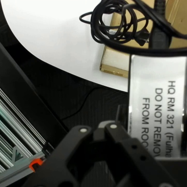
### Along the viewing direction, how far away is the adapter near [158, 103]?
Roughly 13.6 cm from the viewpoint.

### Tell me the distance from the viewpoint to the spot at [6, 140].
Looks like 44.1 cm.

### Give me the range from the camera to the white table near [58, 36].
Around 47.4 cm.

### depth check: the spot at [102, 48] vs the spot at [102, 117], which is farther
I think the spot at [102, 117].

